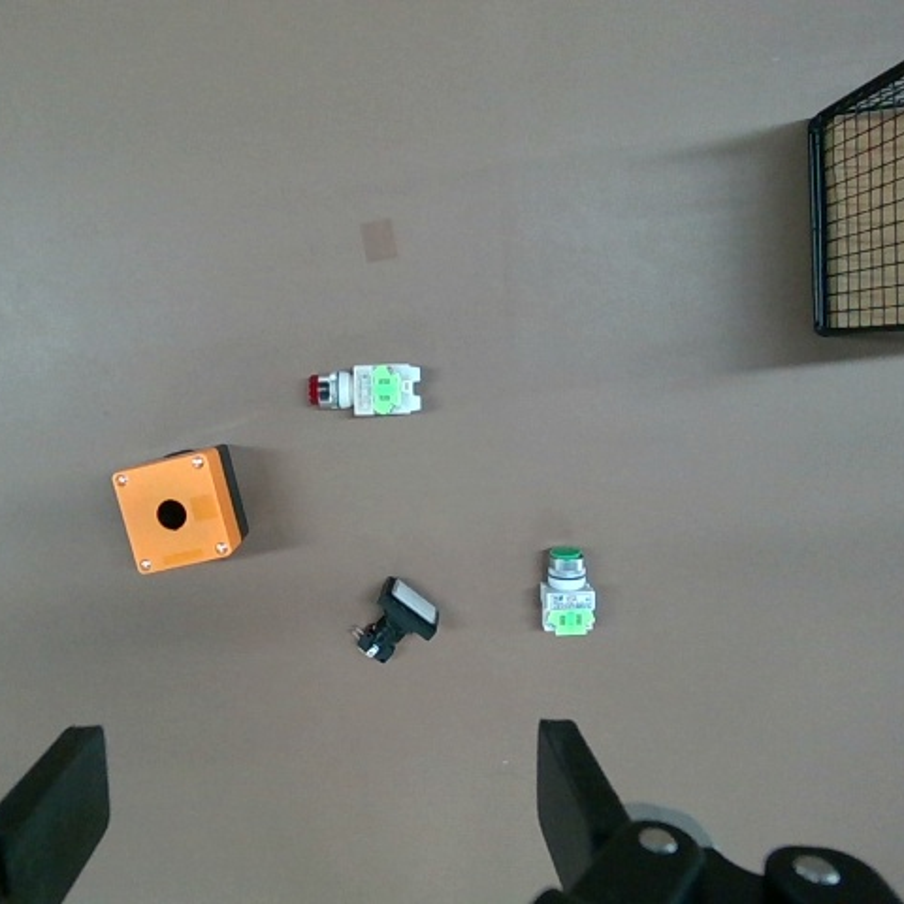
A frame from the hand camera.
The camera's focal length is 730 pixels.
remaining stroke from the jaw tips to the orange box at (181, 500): 35.4 centimetres.
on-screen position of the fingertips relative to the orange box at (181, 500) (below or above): Below.
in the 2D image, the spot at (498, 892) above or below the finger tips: Below.
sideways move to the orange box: Left 12.6 centimetres.
